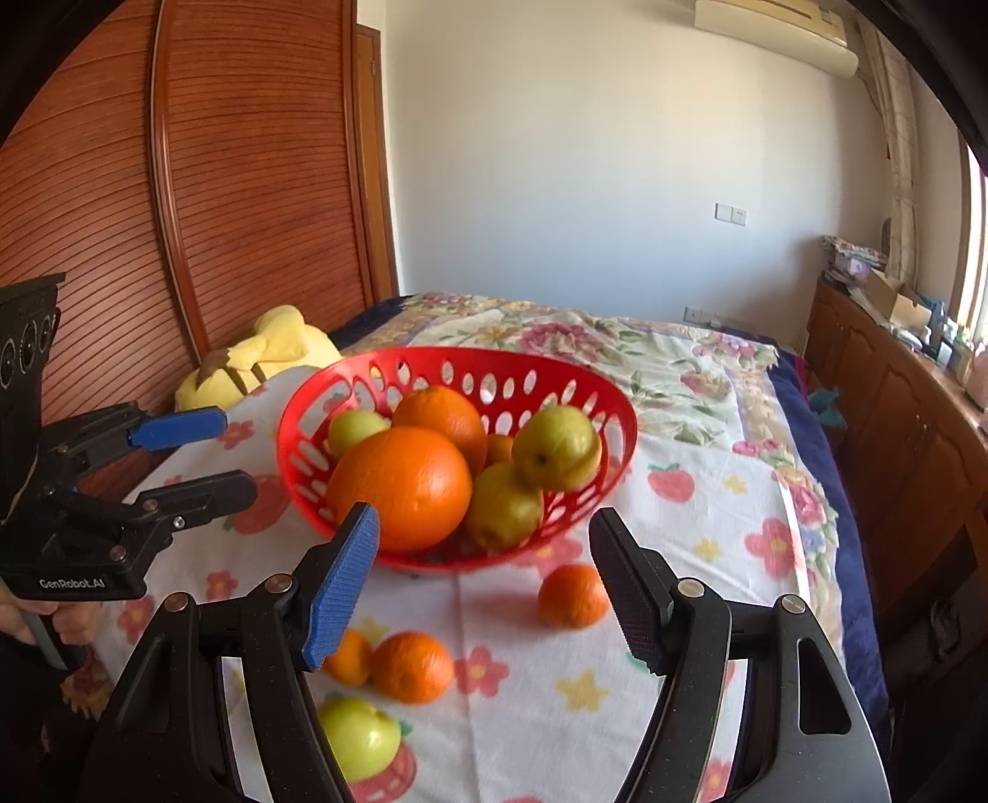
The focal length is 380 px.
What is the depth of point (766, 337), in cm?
166.7
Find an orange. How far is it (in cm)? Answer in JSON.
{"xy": [409, 472], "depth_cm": 20.2}
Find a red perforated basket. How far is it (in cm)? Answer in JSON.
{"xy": [506, 386], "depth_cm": 35.2}
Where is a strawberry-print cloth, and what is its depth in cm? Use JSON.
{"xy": [543, 714], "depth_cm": 16.8}
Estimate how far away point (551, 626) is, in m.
0.219
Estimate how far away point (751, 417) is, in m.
0.813
